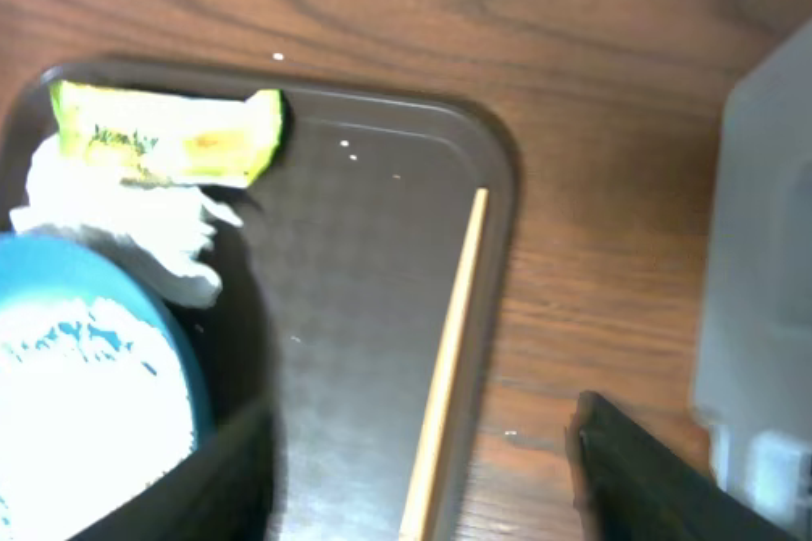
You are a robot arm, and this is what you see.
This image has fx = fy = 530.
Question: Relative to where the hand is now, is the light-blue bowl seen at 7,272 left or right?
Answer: left

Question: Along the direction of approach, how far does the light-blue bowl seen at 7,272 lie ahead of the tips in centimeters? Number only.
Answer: 16.7

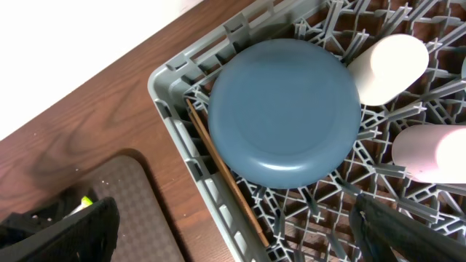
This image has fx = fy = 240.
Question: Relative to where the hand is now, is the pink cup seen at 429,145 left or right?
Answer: right

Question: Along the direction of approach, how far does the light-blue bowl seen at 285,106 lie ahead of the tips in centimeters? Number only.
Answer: 18.7

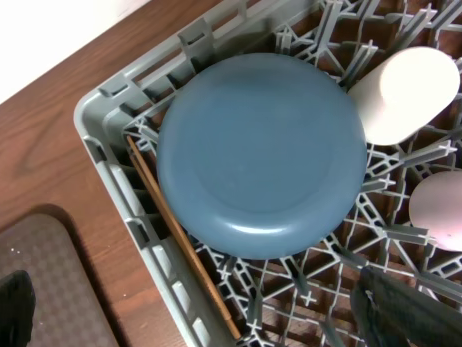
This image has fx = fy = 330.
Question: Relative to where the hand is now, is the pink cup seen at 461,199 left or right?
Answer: right

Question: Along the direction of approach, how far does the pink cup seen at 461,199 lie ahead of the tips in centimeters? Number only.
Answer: 15.1

